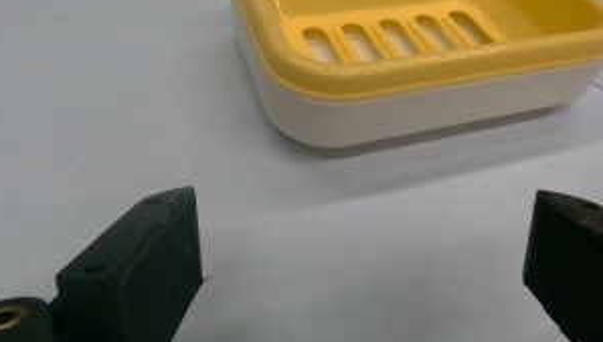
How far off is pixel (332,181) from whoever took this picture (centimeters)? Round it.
Around 14 centimeters
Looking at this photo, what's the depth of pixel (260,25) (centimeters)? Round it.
Around 14 centimeters
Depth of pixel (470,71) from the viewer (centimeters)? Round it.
Around 13 centimeters
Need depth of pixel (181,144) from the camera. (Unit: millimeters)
Around 152 millimeters
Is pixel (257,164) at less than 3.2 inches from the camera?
No
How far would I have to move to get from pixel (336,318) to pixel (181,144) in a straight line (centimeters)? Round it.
Around 8 centimeters
